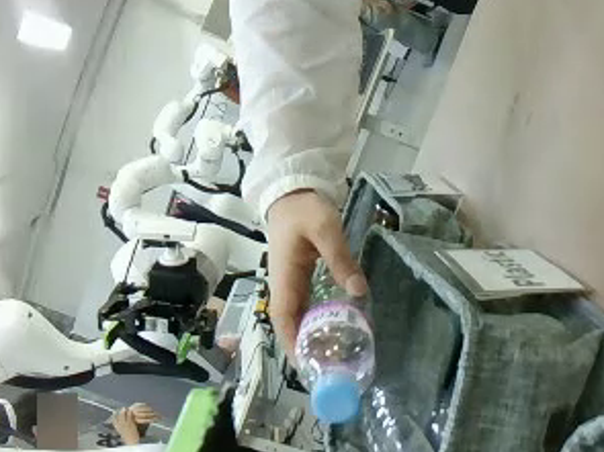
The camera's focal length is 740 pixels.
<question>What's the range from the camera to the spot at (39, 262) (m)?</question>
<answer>5.562 metres</answer>
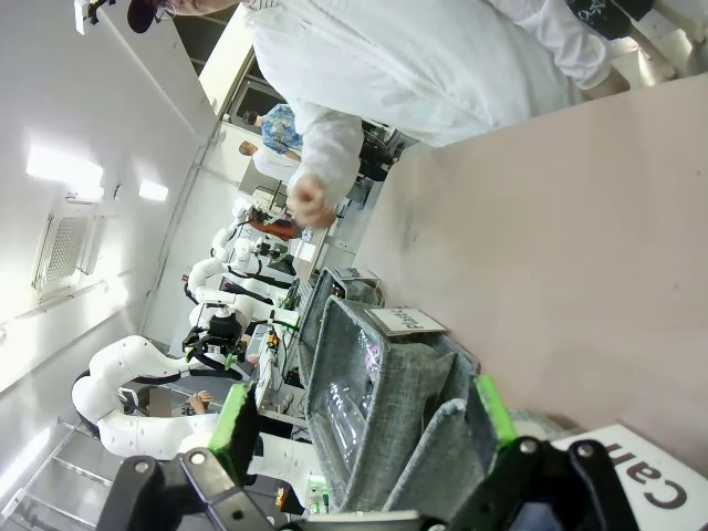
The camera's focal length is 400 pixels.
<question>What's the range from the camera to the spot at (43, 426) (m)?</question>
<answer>2.760 metres</answer>
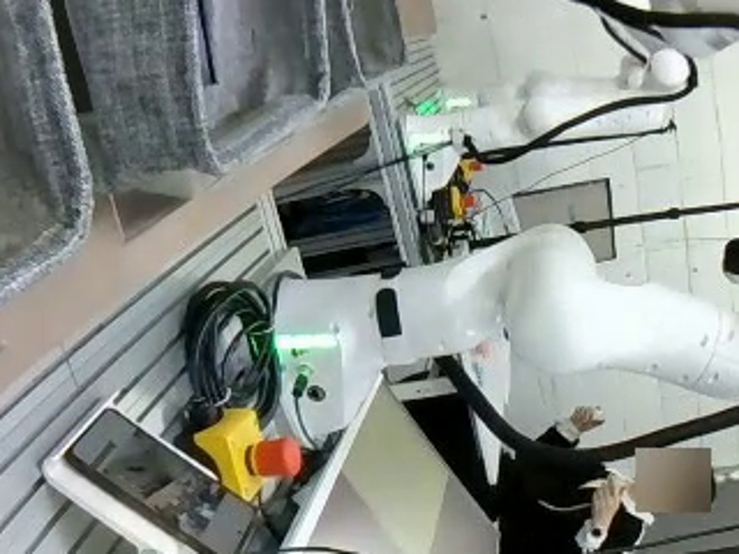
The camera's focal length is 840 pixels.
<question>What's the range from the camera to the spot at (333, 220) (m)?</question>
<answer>2.577 metres</answer>
